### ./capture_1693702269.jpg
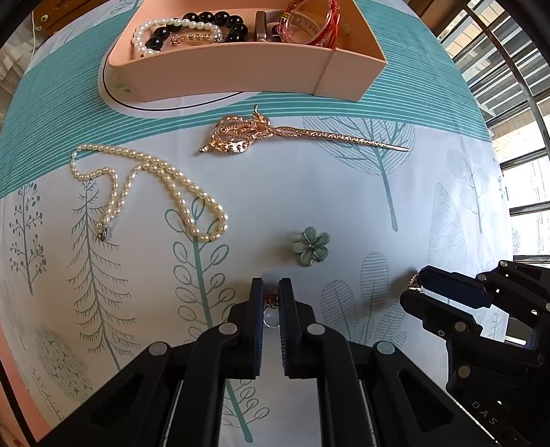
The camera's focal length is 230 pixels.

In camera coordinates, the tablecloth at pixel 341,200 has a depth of 5.5in.
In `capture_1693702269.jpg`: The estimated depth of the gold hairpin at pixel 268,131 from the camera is 5.2in.
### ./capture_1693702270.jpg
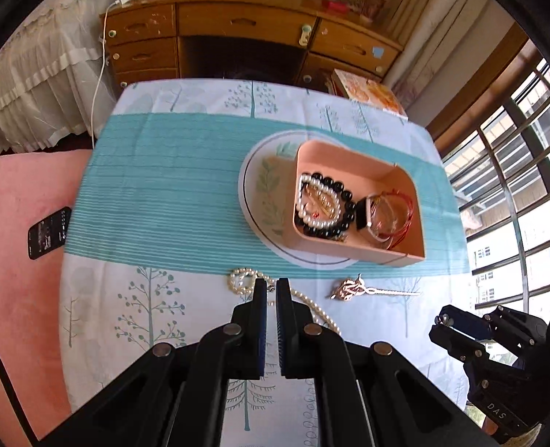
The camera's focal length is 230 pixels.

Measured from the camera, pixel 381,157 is 13.5in away.
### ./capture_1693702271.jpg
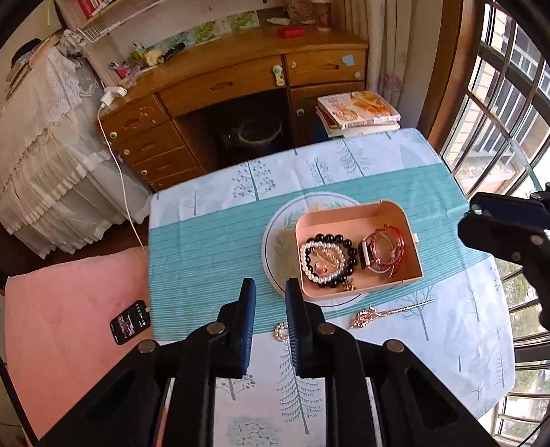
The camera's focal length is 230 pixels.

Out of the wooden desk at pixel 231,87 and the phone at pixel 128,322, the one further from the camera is the wooden desk.
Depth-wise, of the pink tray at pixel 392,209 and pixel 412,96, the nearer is the pink tray at pixel 392,209.
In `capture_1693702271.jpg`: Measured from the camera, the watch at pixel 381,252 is 12.9in away.
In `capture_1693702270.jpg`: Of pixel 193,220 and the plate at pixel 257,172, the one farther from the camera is the plate at pixel 257,172.
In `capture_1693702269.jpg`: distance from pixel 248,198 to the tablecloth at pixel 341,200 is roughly 2.3in
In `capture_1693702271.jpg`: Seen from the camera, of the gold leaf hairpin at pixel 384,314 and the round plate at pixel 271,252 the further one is the round plate.
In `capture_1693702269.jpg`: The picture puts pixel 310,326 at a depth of 3.1in.
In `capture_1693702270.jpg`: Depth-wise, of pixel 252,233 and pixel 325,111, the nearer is pixel 252,233.
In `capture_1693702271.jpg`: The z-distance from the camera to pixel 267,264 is 14.2in.
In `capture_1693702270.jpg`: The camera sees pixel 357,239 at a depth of 10.7in.
